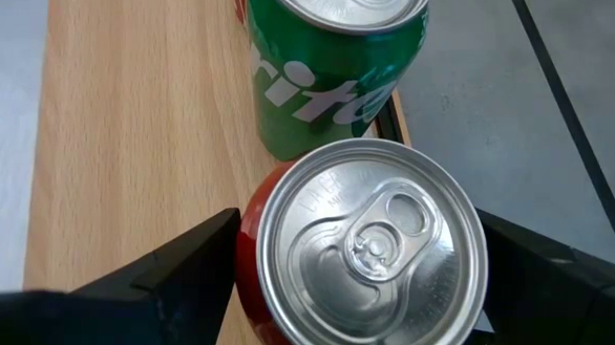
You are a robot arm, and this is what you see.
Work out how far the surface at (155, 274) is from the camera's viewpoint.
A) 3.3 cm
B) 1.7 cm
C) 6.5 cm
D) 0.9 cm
C) 6.5 cm

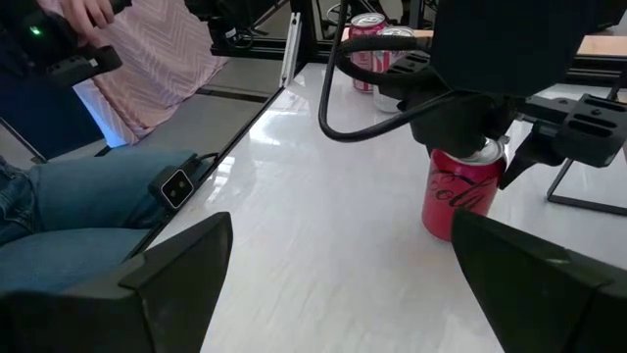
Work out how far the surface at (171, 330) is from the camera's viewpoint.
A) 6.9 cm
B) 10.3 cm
A) 6.9 cm

